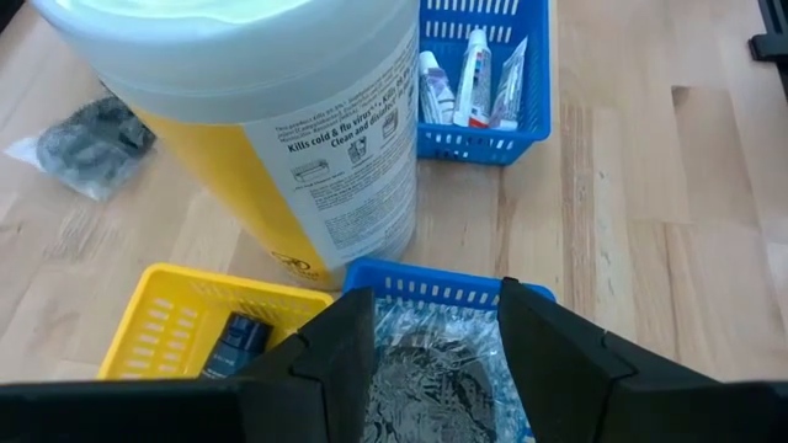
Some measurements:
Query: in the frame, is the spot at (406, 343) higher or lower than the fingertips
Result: Lower.
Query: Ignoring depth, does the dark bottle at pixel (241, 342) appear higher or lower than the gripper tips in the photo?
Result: Lower.
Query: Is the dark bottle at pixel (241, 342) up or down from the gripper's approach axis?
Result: Down.
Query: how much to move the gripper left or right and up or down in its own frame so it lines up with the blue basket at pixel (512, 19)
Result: Right: 8.6 cm, up: 10.5 cm.
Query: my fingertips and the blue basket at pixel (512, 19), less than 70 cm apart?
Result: Yes.
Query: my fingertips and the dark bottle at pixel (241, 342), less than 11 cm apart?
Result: No.
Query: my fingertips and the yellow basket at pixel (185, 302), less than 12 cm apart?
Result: No.
